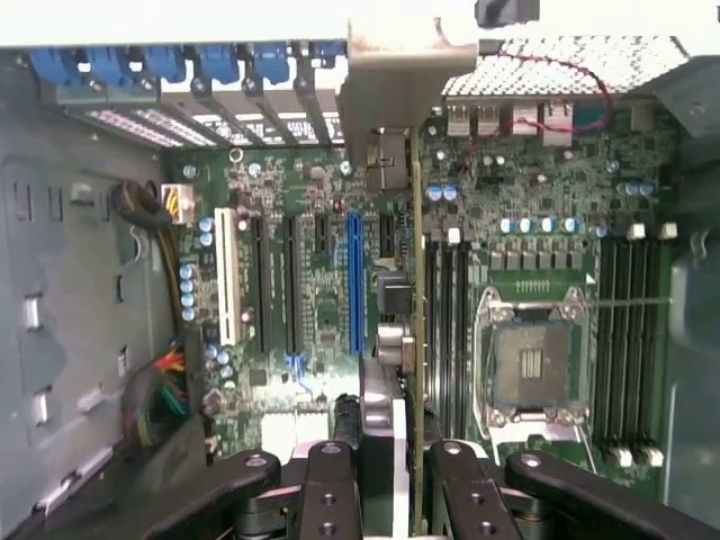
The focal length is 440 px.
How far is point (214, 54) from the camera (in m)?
0.16
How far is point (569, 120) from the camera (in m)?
0.25
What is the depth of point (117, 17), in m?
0.13
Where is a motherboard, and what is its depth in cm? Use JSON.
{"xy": [548, 231], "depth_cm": 27.8}
